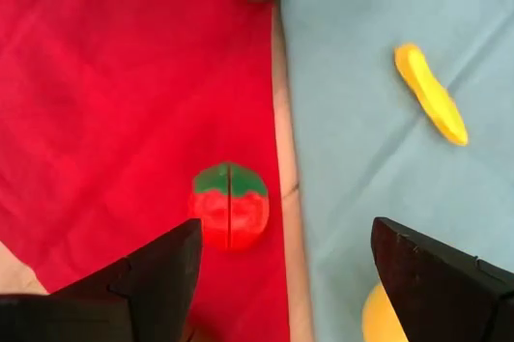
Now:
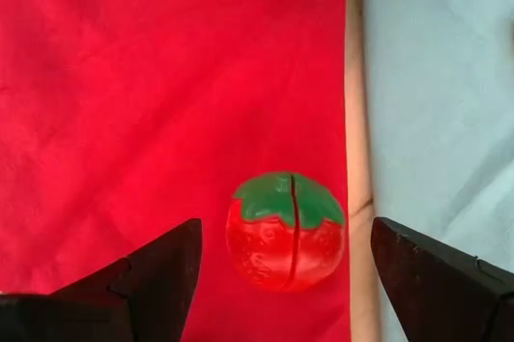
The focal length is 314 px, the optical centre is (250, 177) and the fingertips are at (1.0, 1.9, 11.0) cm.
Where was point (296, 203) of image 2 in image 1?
[230, 181]
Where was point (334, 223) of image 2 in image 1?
[259, 194]
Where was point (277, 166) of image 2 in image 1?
[227, 161]
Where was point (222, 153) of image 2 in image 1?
[187, 154]
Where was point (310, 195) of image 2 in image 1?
[242, 176]
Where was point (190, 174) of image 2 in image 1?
[164, 170]
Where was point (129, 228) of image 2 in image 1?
[123, 213]
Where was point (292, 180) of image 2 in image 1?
[228, 166]
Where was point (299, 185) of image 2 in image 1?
[233, 169]
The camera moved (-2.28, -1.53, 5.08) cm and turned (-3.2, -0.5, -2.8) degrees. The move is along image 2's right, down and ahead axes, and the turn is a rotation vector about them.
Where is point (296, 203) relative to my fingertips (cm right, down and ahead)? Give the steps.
Same point in image 1: (230, 181)
Lens distortion: small
Without the rotation = (230, 181) rotated by (3.2, 0.5, 2.8) degrees = (233, 163)
Shift in x = 233 - 296 = -63 px
Pixels from centre = 233 - 250 = -17 px
Depth = (focal length × move right - pixels from centre × move ahead) / shift = (314 × (-2.28) - (-17) × 5.08) / (-63) = (-715.92 - (-86.36)) / (-63) = -629.56 / (-63) = 10.0 cm
Right of the camera = (x - centre x) × depth / focal length = (296 - 250) × 10.0 / 314 = 1.5 cm
Down from the camera = (y - centre y) × depth / focal length = (203 - 177) × 10.0 / 314 = 0.8 cm
From the fingertips = (right, down, depth) - fingertips = (1.5, 0.8, 10.0) - (1.0, 1.9, 11.0) = (0.5, -1.1, -1.0) cm
Between the fingers? maybe
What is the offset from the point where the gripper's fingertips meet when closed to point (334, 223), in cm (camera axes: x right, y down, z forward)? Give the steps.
Same point in image 1: (259, 194)
Lens distortion: small
Without the rotation = (259, 194) rotated by (3.2, 0.5, 2.8) degrees = (261, 177)
Shift in x = 261 - 334 = -73 px
Pixels from centre = 261 - 250 = 11 px
Depth = (focal length × move right - pixels from centre × move ahead) / shift = (314 × (-2.28) - 11 × 5.08) / (-73) = (-715.92 - 55.88) / (-73) = -771.8 / (-73) = 10.6 cm
Right of the camera = (x - centre x) × depth / focal length = (334 - 250) × 10.6 / 314 = 2.8 cm
Down from the camera = (y - centre y) × depth / focal length = (223 - 177) × 10.6 / 314 = 1.6 cm
From the fingertips = (right, down, depth) - fingertips = (2.8, 1.6, 10.6) - (1.0, 1.9, 11.0) = (1.8, -0.3, -0.4) cm
Between the fingers? yes
